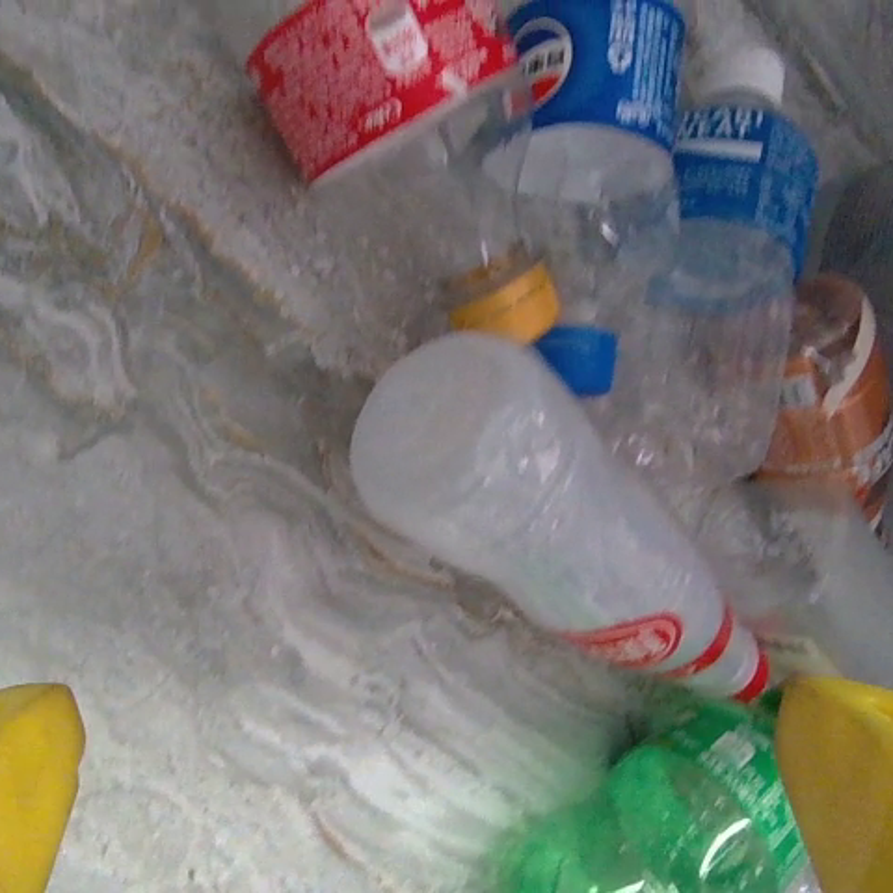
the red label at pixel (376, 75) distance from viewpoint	0.156 metres
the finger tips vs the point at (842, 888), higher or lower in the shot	higher
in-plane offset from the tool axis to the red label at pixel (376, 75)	left 0.011 metres, up 0.077 metres
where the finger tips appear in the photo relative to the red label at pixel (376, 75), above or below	below
